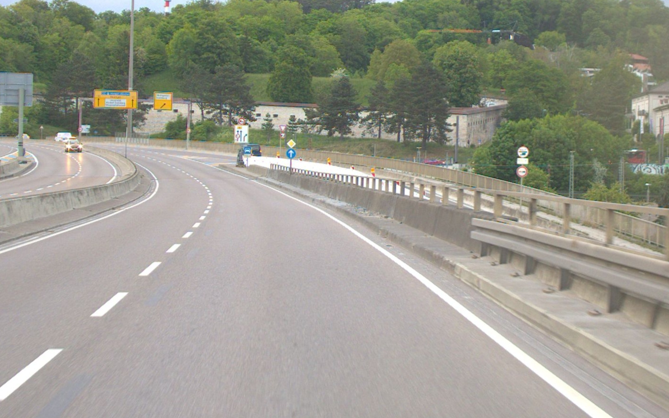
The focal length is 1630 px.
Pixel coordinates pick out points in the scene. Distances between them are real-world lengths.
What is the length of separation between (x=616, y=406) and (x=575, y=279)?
687 centimetres

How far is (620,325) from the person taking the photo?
14.1m

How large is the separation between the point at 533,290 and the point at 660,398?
705cm

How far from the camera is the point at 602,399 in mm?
10812

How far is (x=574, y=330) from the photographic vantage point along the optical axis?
45.7 feet

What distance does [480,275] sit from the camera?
2105 centimetres

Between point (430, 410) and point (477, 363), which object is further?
point (477, 363)

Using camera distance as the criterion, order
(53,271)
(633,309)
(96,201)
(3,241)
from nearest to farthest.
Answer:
(633,309) < (53,271) < (3,241) < (96,201)

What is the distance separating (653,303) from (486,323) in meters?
2.30

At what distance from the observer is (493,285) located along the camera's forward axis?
64.9ft

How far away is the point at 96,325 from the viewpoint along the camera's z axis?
51.1 feet

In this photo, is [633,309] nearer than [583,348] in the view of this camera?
No

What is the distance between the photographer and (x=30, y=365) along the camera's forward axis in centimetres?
1243

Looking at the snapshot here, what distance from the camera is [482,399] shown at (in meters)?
10.8

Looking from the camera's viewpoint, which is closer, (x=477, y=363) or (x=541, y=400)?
(x=541, y=400)

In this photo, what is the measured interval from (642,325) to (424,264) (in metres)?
11.1

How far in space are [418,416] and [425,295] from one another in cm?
924

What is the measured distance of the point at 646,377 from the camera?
1123 centimetres

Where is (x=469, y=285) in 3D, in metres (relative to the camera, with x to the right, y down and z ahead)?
(1.72, 0.96, 20.72)

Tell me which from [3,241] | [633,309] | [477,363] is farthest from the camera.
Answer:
[3,241]

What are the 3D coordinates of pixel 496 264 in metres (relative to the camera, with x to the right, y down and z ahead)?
(2.21, 0.75, 22.19)

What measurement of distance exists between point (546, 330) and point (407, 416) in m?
5.67

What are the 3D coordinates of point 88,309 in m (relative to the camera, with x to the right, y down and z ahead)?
(-2.60, 1.06, 17.24)
